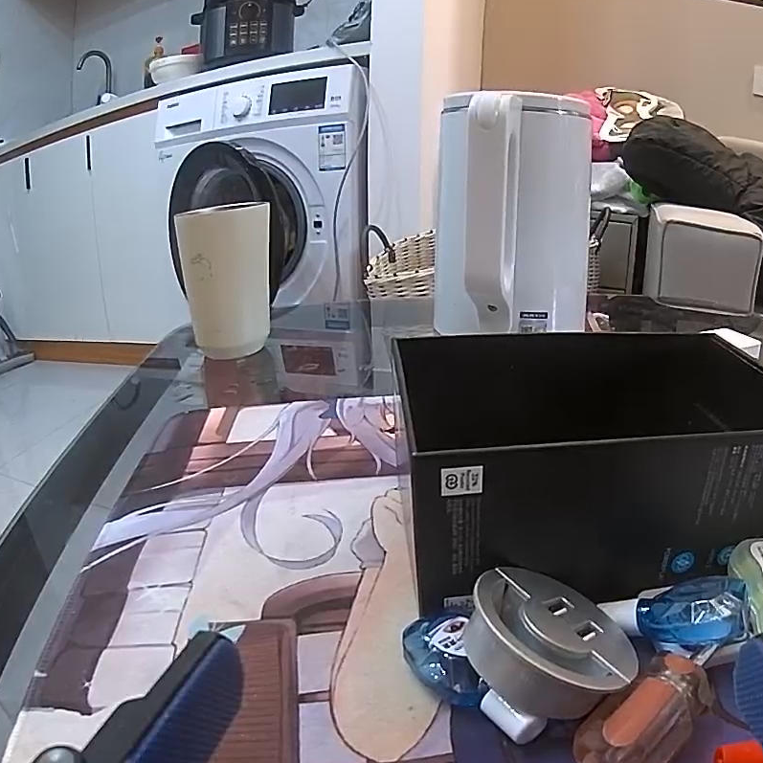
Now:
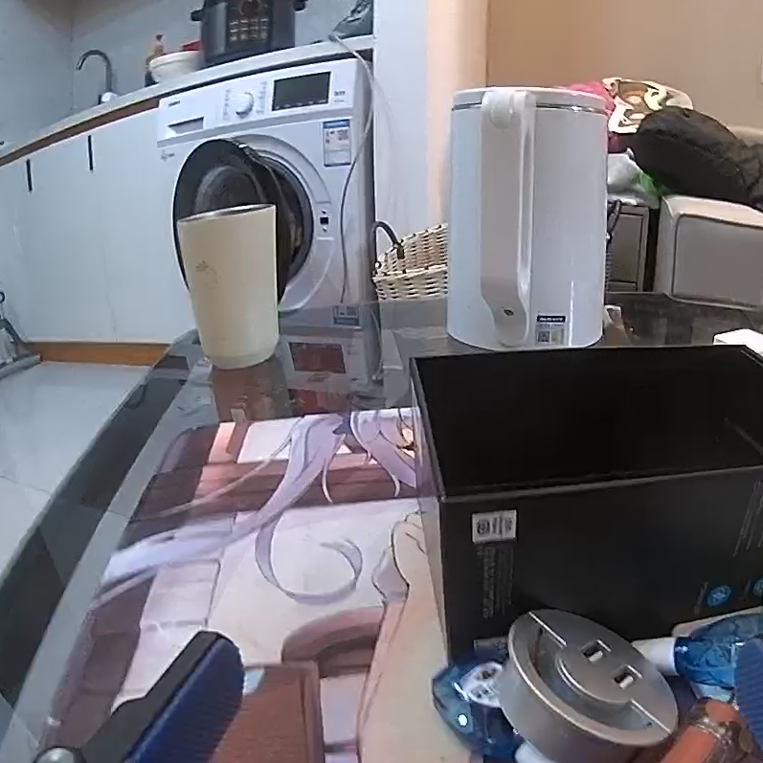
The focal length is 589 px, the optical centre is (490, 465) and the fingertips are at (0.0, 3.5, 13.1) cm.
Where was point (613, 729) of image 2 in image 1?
[574, 675]
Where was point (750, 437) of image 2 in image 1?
[718, 419]
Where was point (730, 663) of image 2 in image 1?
[692, 625]
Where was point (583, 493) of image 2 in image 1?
[547, 450]
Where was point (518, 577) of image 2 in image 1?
[486, 535]
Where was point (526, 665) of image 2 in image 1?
[491, 615]
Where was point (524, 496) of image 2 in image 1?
[489, 451]
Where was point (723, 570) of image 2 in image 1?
[687, 538]
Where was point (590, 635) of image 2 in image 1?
[555, 592]
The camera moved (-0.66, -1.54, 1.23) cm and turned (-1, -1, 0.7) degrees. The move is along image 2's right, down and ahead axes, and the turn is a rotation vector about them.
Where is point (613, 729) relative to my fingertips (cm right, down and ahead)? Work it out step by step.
Match in image 1: (574, 675)
Lens distortion: too large to triangulate
Estimated depth ≈ 14.2 cm
Right of the camera ≈ 3.2 cm
Down from the camera ≈ 7.0 cm
From the fingertips = (right, down, depth) - fingertips = (3.2, 7.0, 14.2) - (0.0, 3.5, 13.1) = (3.2, 3.5, 1.1) cm
Between the fingers? no
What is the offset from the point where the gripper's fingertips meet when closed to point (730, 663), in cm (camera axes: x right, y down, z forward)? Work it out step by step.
Match in image 1: (692, 625)
Lens distortion: too large to triangulate
Estimated depth ≈ 18.0 cm
Right of the camera ≈ 8.1 cm
Down from the camera ≈ 6.7 cm
From the fingertips = (right, down, depth) - fingertips = (8.1, 6.7, 18.0) - (0.0, 3.5, 13.1) = (8.1, 3.2, 4.9) cm
Between the fingers? no
